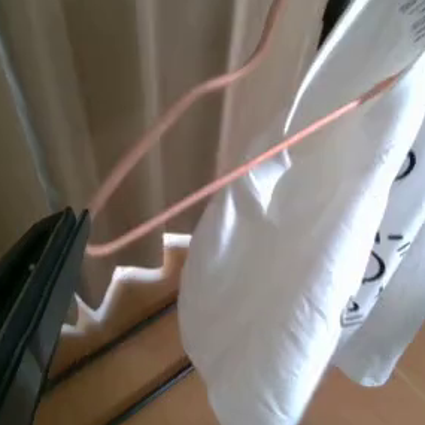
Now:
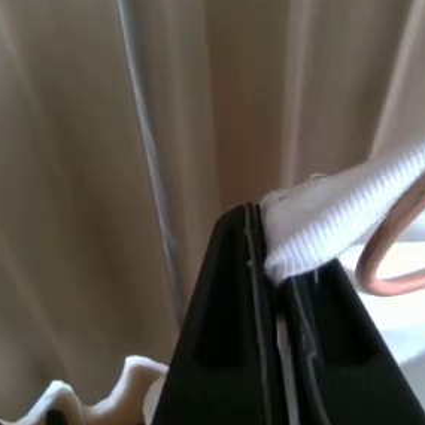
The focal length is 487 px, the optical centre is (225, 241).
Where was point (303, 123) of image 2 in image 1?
[159, 68]
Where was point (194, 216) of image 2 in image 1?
[69, 167]
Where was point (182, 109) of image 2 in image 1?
[42, 58]
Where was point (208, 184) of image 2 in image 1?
[77, 134]
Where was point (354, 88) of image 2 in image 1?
[200, 31]
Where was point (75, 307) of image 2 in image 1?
out of view
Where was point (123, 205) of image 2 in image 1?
out of view
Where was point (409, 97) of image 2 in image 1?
[250, 38]
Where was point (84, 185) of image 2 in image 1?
out of view
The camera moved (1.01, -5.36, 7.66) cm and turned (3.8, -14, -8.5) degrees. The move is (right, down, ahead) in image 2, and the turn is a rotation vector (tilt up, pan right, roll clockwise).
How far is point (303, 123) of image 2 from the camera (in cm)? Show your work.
In image 1: (159, 68)
Lens distortion: small
With the camera's turn undone = (159, 68) rotated by (-3.8, 14, 8.5) degrees = (302, 104)
Disparity in y = 104 - 123 = -19 px
Pixels from centre = 104 - 241 = -137 px
Depth = (focal length · move down - pixels from centre · move ahead) / disparity = (487 · (-5.36) - (-137) · 7.66) / (-19) = (-2610.32 - (-1049.42)) / (-19) = -1560.9 / (-19) = 82.2 cm
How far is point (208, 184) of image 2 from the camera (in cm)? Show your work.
In image 1: (77, 134)
Lens distortion: small
With the camera's turn undone = (77, 134) rotated by (-3.8, 14, 8.5) degrees = (215, 160)
Disparity in y = 160 - 184 = -24 px
Pixels from centre = 160 - 241 = -81 px
Depth = (focal length · move down - pixels from centre · move ahead) / disparity = (487 · (-5.36) - (-81) · 7.66) / (-24) = (-2610.32 - (-620.46)) / (-24) = -1989.86 / (-24) = 82.9 cm
